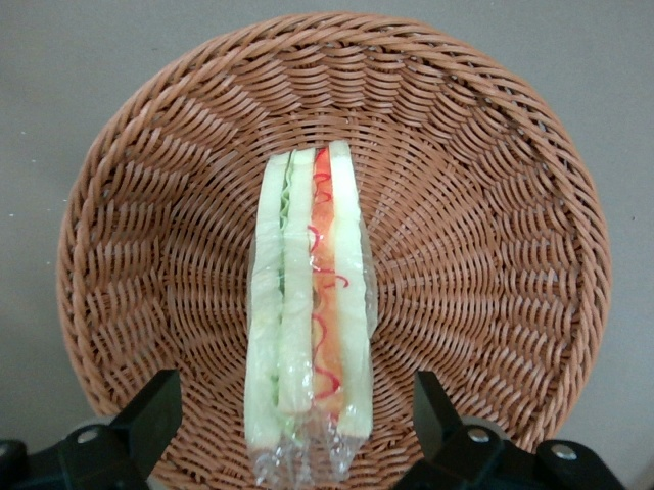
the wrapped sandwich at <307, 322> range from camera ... 15.6 cm
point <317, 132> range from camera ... 23.3 cm
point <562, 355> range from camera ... 21.9 cm
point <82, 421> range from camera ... 28.1 cm
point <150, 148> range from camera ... 20.3 cm
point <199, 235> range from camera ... 24.5 cm
